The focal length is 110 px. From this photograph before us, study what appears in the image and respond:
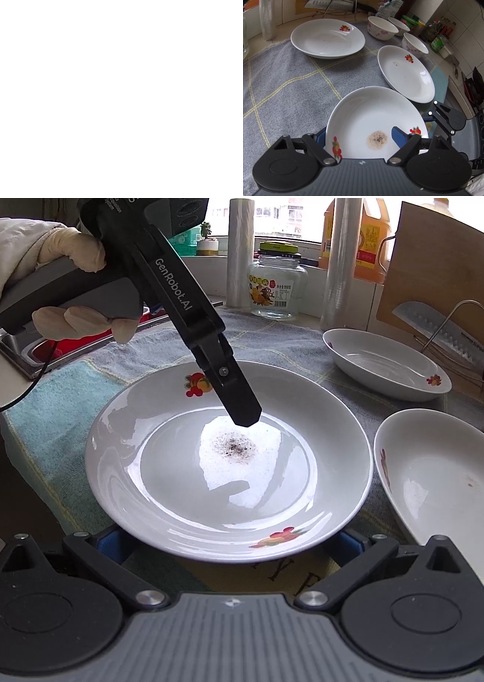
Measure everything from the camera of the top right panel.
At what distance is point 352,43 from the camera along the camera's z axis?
262mm

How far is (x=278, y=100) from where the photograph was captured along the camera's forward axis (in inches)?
5.80

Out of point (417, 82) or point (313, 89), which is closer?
point (313, 89)

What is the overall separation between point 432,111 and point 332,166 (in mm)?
213

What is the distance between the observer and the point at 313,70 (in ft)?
0.654

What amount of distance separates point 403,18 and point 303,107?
0.632 meters

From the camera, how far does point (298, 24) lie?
10.18 inches

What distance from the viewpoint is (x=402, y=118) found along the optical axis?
19.8 centimetres

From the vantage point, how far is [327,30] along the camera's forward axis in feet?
0.860

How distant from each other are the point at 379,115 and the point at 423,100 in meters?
0.126

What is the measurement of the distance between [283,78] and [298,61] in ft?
0.172

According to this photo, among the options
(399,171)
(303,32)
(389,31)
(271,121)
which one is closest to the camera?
(399,171)

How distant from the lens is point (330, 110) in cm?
17.5

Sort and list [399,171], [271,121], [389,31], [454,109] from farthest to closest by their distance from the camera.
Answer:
[389,31] > [454,109] > [271,121] > [399,171]

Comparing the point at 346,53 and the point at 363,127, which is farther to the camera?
the point at 346,53

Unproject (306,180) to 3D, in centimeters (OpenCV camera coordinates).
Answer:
(-2.8, 4.0, 4.0)

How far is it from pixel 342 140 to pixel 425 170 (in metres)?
0.118

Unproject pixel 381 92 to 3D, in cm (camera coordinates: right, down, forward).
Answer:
(3.1, -1.4, 18.2)

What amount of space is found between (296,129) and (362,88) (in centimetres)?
11.8

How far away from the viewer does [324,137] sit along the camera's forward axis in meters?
0.118

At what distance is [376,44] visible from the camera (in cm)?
31.6

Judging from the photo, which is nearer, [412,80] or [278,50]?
[278,50]

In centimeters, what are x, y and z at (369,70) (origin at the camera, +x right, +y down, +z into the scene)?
(1.7, -6.9, 24.9)
